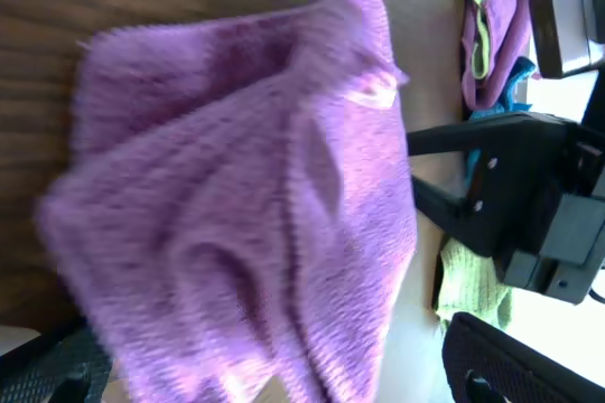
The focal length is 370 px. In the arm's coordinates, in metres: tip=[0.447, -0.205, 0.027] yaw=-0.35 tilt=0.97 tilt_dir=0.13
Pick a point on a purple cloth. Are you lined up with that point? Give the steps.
Purple cloth: pixel (514, 40)
Where the gripper would land, going straight down: (254, 325)
Offset right in the picture ≈ 0.388 m
Offset up in the picture ≈ 0.188 m
Picture right, in the arm's axes = (cos(yaw), sin(yaw)) = (cos(-0.35), sin(-0.35)) = (0.939, -0.343)
Picture up, in the arm's axes = (-sin(yaw), cos(yaw)) = (0.343, 0.939)
Move = offset right * picture right + offset up * picture up = 0.388 * (0.939, -0.343) + 0.188 * (0.343, 0.939) = (0.429, 0.043) m
New position = tip + move = (0.447, -0.205) + (0.429, 0.043) = (0.876, -0.162) m
Distance to move = sqrt(0.429^2 + 0.043^2) = 0.431 m
Lined up (within 0.02 m)? 0.431 >= 0.02, so no
